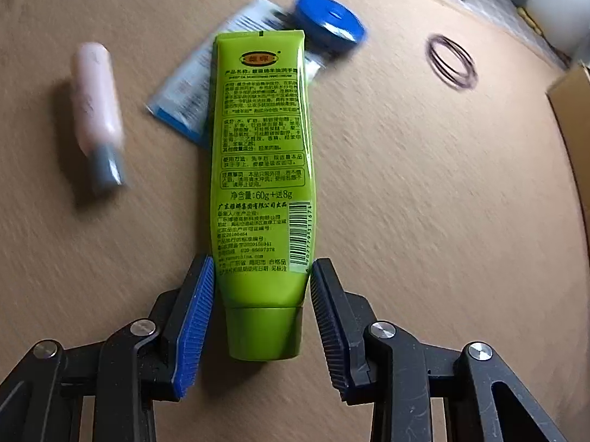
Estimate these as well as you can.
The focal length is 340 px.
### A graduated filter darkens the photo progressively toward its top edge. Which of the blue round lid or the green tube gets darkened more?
the blue round lid

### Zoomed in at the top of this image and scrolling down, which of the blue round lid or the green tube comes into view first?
the blue round lid

